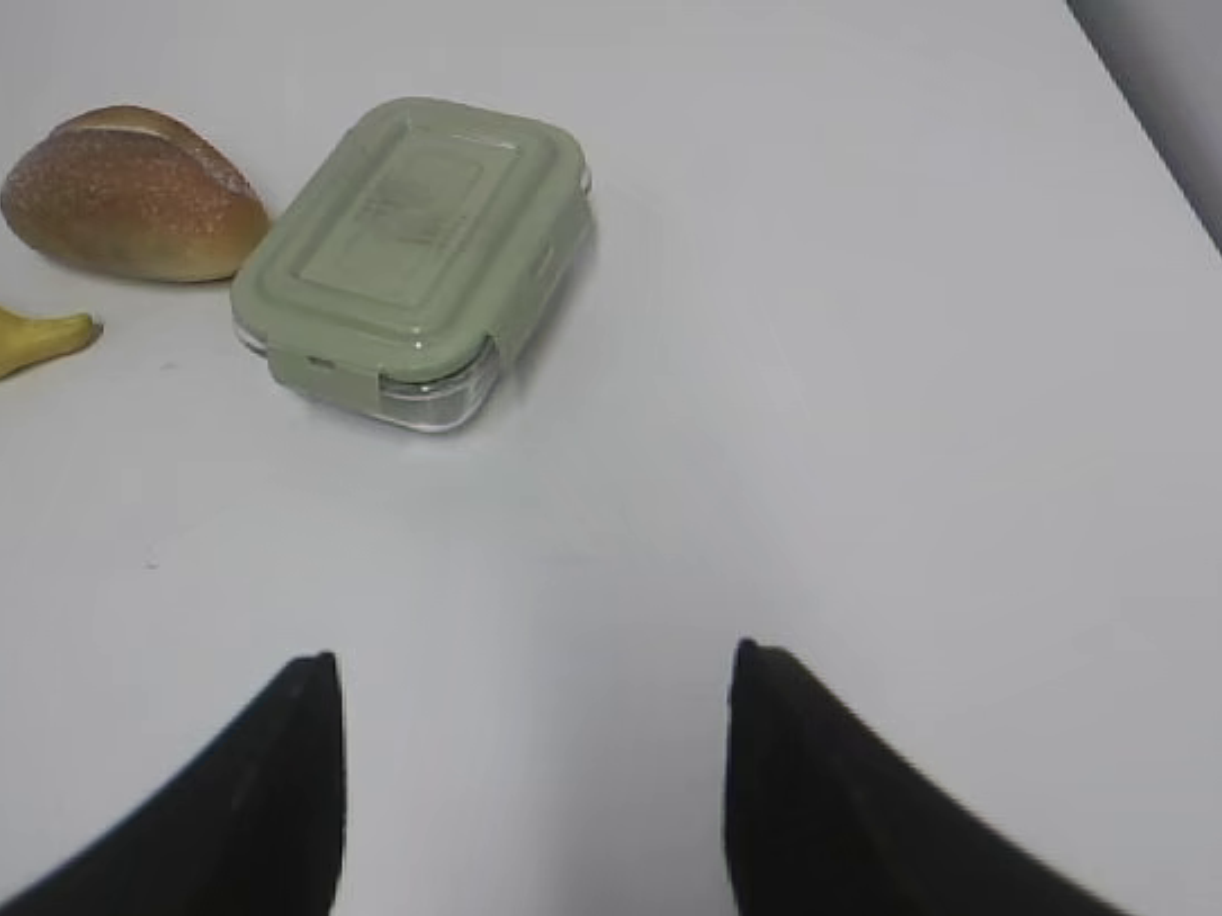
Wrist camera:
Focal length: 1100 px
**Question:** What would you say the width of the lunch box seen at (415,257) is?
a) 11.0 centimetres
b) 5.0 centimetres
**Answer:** a) 11.0 centimetres

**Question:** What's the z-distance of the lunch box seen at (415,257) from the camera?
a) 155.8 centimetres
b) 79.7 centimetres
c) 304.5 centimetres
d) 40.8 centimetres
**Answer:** d) 40.8 centimetres

